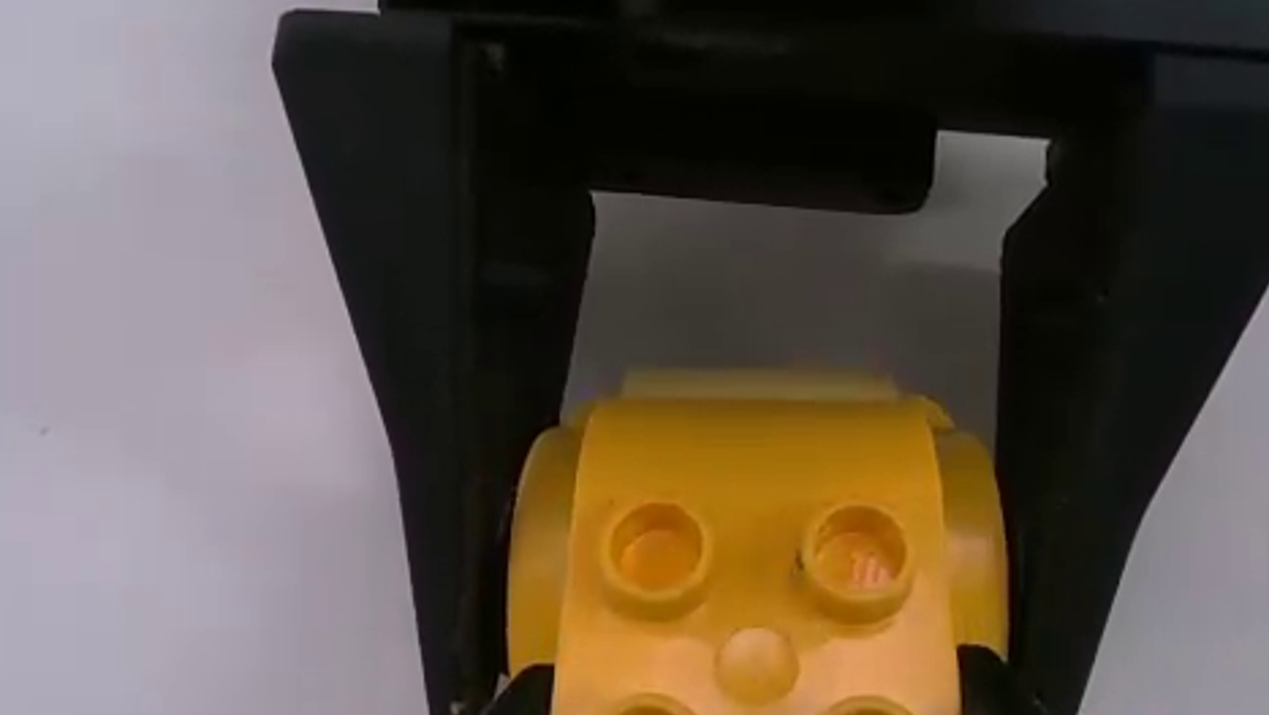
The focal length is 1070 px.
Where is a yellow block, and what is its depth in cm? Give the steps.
Position in the image: (756, 574)
Edges: (558, 675), (955, 675)
Span in the image = 955 - 558 = 397 px
Physical span ≈ 3.2 cm
Distance = focal length × physical span / span in the image = 1070 × 3.2 / 397 = 8.6 cm
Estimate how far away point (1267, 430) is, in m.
0.156
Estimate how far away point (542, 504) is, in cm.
10.0
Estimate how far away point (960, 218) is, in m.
0.179
